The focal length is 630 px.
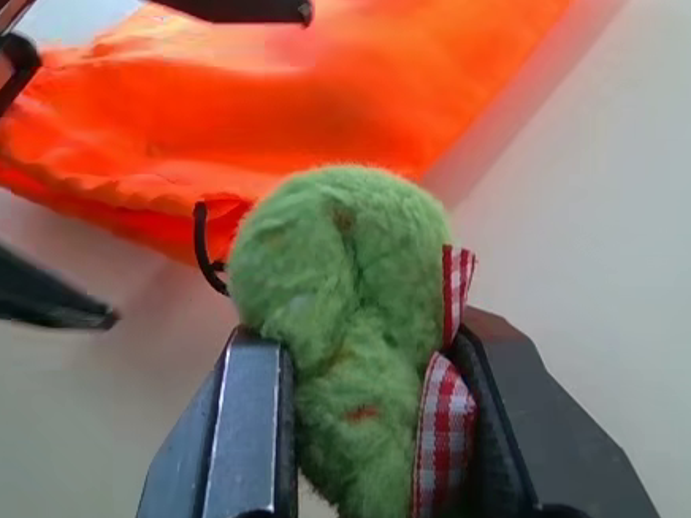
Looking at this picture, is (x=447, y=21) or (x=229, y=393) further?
(x=447, y=21)

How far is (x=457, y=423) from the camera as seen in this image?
0.226 ft

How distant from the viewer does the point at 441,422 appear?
68 millimetres

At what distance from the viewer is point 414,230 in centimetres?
7.9

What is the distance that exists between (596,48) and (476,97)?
4.9 cm

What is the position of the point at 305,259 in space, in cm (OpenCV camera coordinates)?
(-0.5, 0.0, 7.7)

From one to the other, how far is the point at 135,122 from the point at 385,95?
0.073 m

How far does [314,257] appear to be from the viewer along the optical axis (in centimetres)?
7.7

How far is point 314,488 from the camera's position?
6.9 cm

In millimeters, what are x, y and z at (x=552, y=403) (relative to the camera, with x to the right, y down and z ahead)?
(22, 15, 66)

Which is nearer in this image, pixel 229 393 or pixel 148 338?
pixel 229 393

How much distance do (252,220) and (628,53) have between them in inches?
6.54

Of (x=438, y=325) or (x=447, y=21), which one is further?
(x=447, y=21)

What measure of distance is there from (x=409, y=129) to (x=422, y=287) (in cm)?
10.6

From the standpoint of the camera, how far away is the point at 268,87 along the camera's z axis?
0.178 m

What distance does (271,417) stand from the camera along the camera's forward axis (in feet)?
0.209

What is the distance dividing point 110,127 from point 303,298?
130mm

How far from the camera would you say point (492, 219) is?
0.556 feet

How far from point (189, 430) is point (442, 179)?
132 mm

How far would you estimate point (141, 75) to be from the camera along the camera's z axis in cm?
18.2

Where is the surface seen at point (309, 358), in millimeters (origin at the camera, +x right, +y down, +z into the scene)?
(-4, 12, 73)
